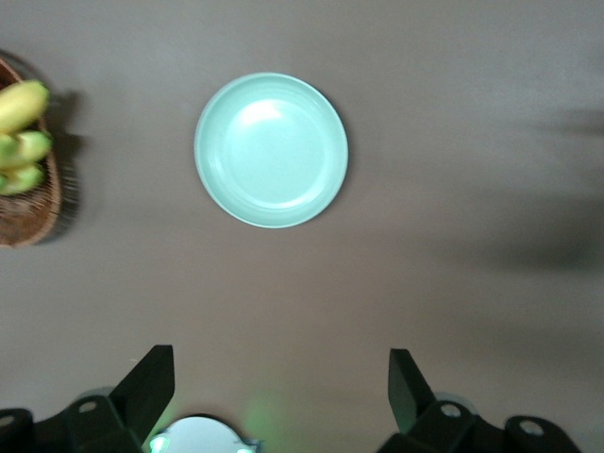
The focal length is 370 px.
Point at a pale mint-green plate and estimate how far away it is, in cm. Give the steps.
Location: (271, 146)
Edge pixels: (201, 115), (341, 185)
Apparent span = √((341 − 201)² + (185 − 115)²) = 157 px
Real span ≈ 20.2 cm
Distance = focal length × real span / apparent span = 370 × 20.2 / 157 = 47.6 cm
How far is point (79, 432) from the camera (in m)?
0.093
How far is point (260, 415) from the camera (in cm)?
64.3
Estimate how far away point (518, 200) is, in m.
0.492
